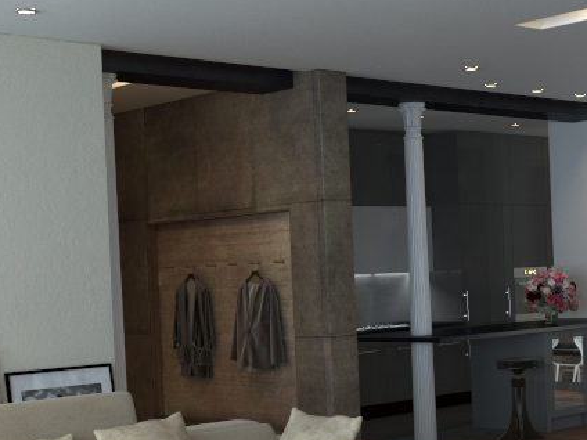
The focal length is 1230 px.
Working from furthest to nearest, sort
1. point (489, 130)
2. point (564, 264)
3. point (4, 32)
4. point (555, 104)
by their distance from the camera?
point (489, 130) → point (564, 264) → point (555, 104) → point (4, 32)

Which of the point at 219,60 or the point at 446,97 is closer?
the point at 219,60

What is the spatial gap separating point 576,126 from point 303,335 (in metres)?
4.29

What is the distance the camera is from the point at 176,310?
10.6 m

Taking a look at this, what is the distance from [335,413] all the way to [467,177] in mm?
5007

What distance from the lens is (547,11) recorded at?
726 cm

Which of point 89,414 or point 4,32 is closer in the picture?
point 89,414

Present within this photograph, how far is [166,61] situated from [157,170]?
88.8 inches

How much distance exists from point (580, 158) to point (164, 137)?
4139 millimetres

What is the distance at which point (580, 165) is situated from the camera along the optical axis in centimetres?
1198

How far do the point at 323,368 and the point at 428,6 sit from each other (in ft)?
10.3

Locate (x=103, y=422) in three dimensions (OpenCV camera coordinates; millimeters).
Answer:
(-925, 994, 6113)

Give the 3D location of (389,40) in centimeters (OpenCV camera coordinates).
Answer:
(63, -117, 808)

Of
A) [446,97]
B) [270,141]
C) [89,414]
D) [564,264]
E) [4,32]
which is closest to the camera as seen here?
[89,414]

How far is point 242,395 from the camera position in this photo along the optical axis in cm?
1002

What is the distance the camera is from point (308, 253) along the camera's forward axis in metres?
9.21

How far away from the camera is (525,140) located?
14023 millimetres

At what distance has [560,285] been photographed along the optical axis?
1102 centimetres

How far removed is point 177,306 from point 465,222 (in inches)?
157

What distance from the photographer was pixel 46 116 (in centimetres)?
772

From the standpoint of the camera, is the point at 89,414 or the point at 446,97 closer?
the point at 89,414

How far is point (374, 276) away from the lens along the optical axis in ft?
44.2

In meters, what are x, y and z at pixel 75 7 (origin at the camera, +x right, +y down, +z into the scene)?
(-1.17, -1.15, 6.93)
